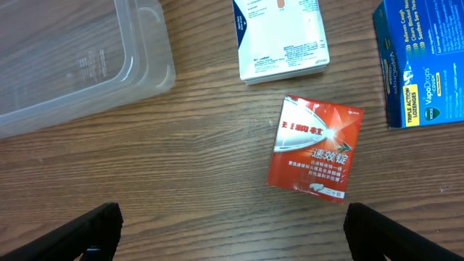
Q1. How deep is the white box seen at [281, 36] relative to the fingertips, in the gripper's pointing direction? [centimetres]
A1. 15.5 cm

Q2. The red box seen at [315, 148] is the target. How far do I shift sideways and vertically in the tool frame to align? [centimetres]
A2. 7.6 cm to the right, then 3.1 cm down

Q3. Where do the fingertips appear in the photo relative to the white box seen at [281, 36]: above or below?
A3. Below

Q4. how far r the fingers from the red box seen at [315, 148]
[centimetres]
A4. 14.0 cm

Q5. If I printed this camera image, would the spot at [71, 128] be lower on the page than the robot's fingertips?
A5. No

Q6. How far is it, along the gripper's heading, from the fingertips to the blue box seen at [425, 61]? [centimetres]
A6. 12.3 cm

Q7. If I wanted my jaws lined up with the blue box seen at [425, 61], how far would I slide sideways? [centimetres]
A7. 15.7 cm to the right

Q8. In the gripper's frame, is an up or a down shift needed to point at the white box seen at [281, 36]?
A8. Up

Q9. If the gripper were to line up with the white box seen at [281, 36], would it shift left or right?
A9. Right

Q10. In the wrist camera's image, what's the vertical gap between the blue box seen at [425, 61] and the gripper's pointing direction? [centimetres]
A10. 4.3 cm up

